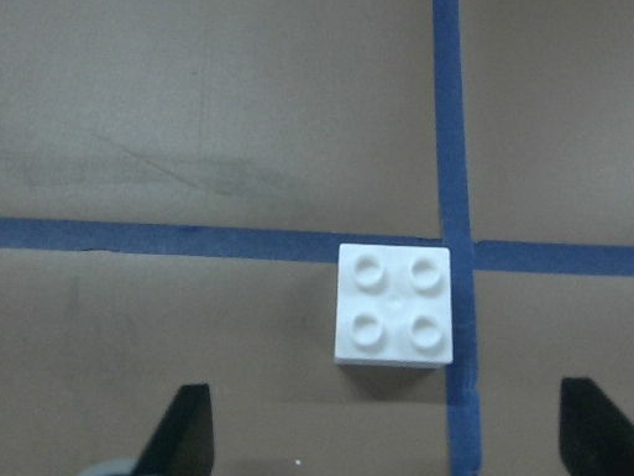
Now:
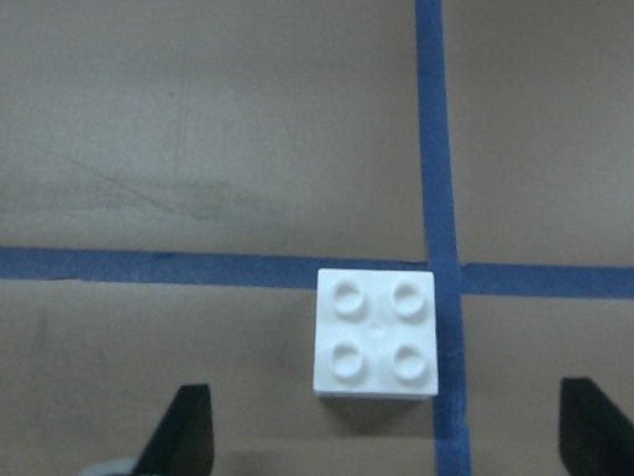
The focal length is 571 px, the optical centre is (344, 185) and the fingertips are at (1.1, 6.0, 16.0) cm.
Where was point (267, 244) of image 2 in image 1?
[288, 219]
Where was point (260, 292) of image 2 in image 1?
[282, 265]
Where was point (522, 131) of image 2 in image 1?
[534, 114]
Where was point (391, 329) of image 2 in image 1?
[408, 301]
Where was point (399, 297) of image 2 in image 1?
[417, 271]
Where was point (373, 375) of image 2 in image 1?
[392, 344]
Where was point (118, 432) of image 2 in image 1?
[148, 393]
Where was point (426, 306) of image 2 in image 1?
[443, 280]
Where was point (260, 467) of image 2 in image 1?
[281, 430]
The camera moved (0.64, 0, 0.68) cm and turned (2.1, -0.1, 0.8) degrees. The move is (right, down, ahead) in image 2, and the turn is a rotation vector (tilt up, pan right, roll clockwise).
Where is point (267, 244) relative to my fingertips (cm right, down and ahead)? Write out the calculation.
Match in image 1: (288, 219)
Lens distortion: small
Without the rotation = (288, 219) rotated by (-2.1, 0.1, -0.8) degrees = (289, 241)
Disparity in x = 289 − 267 = 22 px
Pixels from centre = 289 − 344 = -55 px
Depth = (focal length × move right − pixels from centre × move ahead) ÷ disparity = (571 × 0.64 − (-55) × 0.68) ÷ 22 = (365.44 − (-37.4)) ÷ 22 = 402.84 ÷ 22 = 18.3 cm
Right of the camera = (x − centre x) × depth ÷ focal length = (267 − 344) × 18.3 ÷ 571 = -2.5 cm
Down from the camera = (y − centre y) × depth ÷ focal length = (244 − 185) × 18.3 ÷ 571 = 1.9 cm
From the fingertips = (right, down, depth) − fingertips = (-2.5, 1.9, 18.3) − (1.1, 6.0, 16.0) = (-3.6, -4.1, 2.3) cm
Between the fingers? no
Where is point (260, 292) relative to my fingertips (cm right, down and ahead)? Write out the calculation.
Match in image 1: (282, 265)
Lens distortion: small
Without the rotation = (282, 265) rotated by (-2.1, 0.1, -0.8) degrees = (284, 287)
Disparity in x = 284 − 260 = 24 px
Pixels from centre = 284 − 344 = -60 px
Depth = (focal length × move right − pixels from centre × move ahead) ÷ disparity = (571 × 0.64 − (-60) × 0.68) ÷ 24 = (365.44 − (-40.8)) ÷ 24 = 406.24 ÷ 24 = 16.9 cm
Right of the camera = (x − centre x) × depth ÷ focal length = (260 − 344) × 16.9 ÷ 571 = -2.5 cm
Down from the camera = (y − centre y) × depth ÷ focal length = (292 − 185) × 16.9 ÷ 571 = 3.2 cm
From the fingertips = (right, down, depth) − fingertips = (-2.5, 3.2, 16.9) − (1.1, 6.0, 16.0) = (-3.6, -2.8, 0.9) cm
Between the fingers? no
